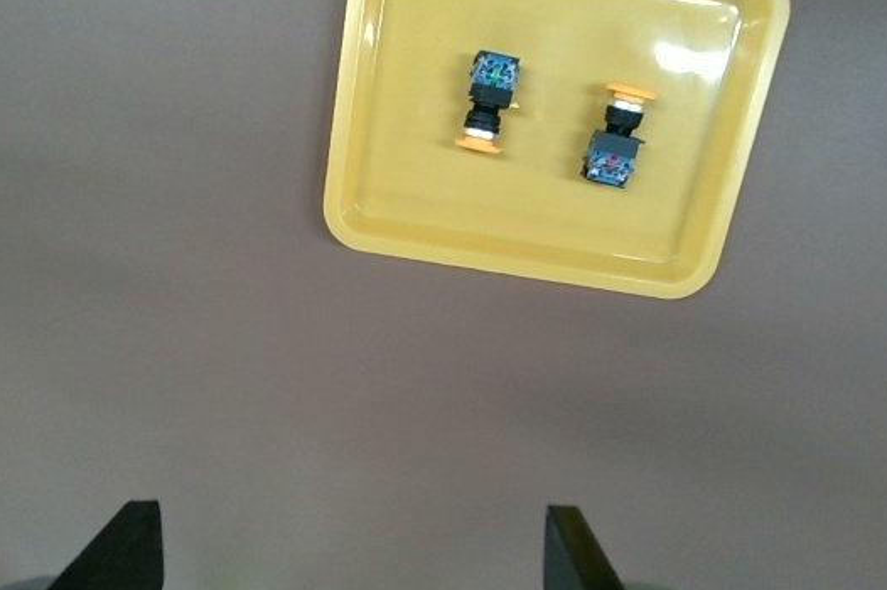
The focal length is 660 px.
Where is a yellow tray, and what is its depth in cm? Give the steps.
Pixel: (594, 10)
Opposite edges: (339, 72), (752, 137)
Apparent span = sqrt((752 - 339)**2 + (137 - 72)**2) = 418 px
Actual span ~ 33.3 cm
Depth = focal length * actual span / apparent span = 660 * 33.3 / 418 = 52.6 cm
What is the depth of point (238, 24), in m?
0.535
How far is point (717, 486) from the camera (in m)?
0.627
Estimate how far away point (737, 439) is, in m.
0.613
